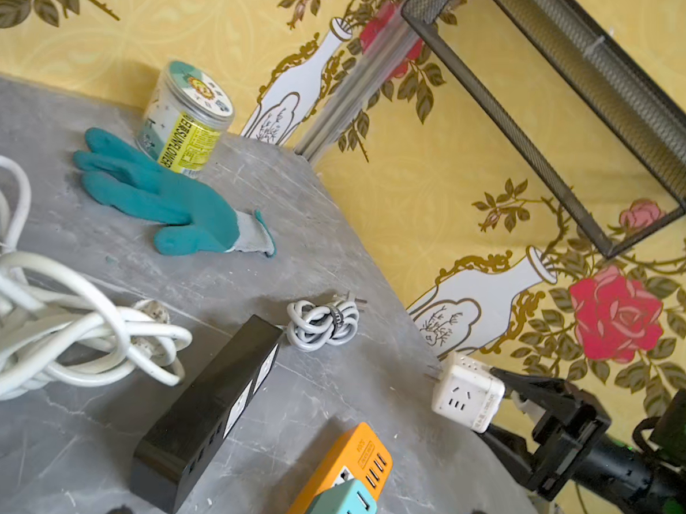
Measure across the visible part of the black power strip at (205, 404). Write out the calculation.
Actual size ≈ 15.4 cm
Endpoints: (143, 498), (263, 320)
Apparent size = √((263 - 143)² + (498 - 320)²) = 215 px
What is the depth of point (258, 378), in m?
0.319
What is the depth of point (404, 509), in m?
0.398
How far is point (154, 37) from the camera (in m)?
0.450
